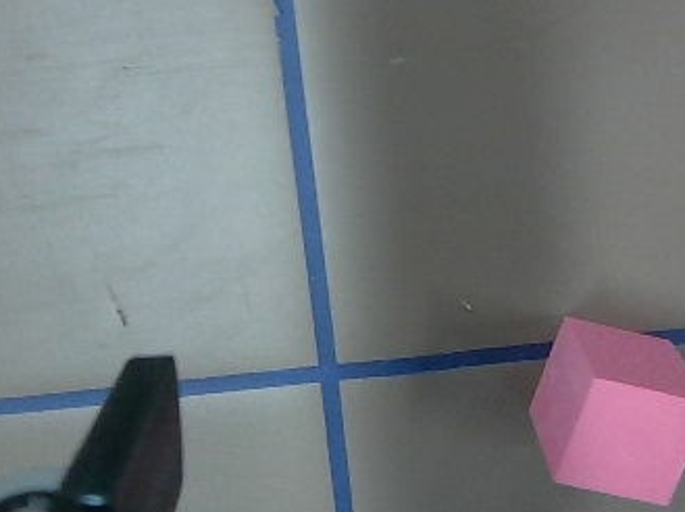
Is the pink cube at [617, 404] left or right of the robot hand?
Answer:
right
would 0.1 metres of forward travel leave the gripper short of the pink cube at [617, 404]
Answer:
Yes.
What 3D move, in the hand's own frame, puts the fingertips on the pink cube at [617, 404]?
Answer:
0.097 metres to the right; 0.146 metres down; 0.278 metres forward.
